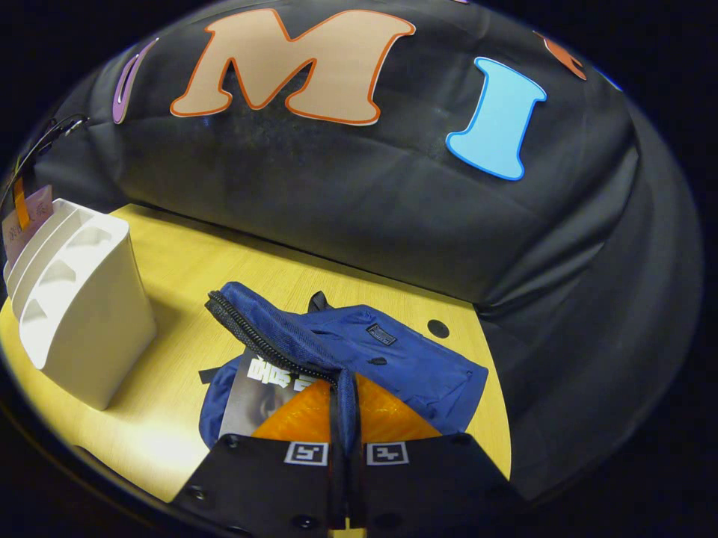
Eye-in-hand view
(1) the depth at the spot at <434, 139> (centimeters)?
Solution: ~33.2 cm.
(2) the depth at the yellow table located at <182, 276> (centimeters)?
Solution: ~35.5 cm.
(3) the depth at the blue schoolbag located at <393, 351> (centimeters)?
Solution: ~35.8 cm.
